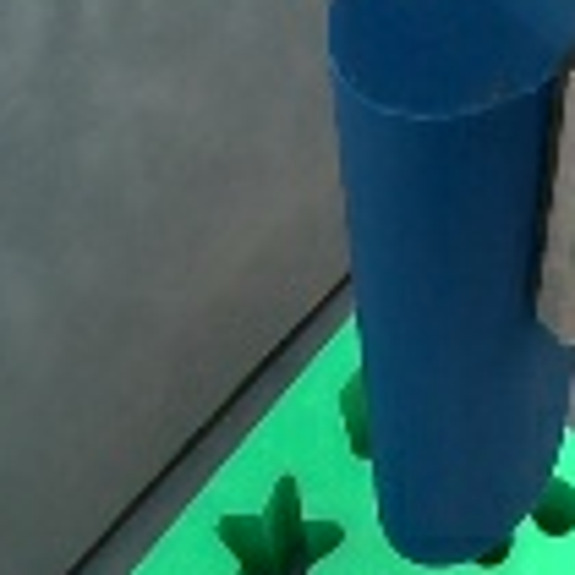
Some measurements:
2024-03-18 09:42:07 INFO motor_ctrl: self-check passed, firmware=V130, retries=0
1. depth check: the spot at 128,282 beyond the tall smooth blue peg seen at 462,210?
Yes.
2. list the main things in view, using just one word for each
cylinder, board
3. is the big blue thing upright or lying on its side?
it's standing upright.
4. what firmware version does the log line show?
V130
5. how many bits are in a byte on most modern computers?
eight bits
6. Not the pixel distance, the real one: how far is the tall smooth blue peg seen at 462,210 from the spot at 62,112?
Approx. 34.0 centimeters.
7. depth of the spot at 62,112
Approx. 42.8 centimeters.
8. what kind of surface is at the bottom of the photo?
a bright green surface with shaped holes
